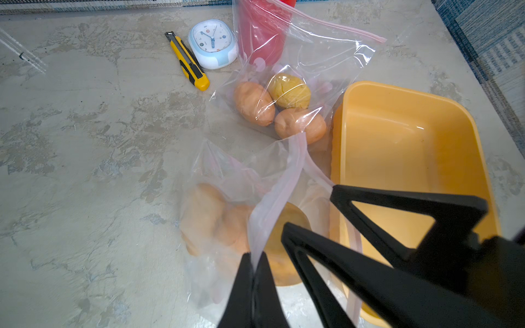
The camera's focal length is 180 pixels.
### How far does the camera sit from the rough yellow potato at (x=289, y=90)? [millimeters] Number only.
328

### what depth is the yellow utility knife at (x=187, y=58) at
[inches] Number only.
15.4

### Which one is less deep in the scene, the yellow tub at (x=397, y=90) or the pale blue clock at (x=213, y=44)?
yellow tub

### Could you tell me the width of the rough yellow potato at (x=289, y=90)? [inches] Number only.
3.2

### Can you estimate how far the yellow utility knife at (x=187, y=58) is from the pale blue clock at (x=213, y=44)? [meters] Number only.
0.062

